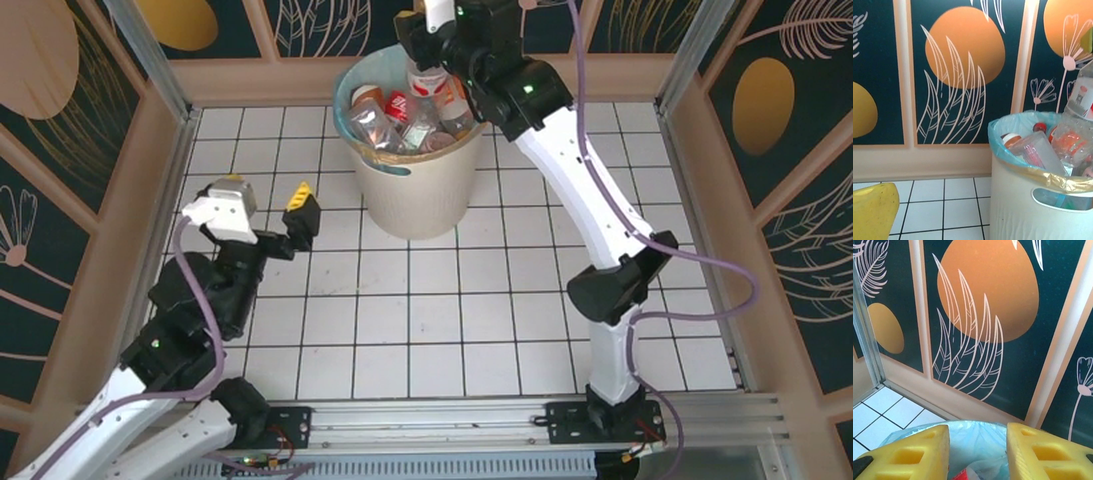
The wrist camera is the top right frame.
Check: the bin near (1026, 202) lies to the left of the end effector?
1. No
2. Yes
1.
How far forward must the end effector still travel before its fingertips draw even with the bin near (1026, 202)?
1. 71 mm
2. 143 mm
2.
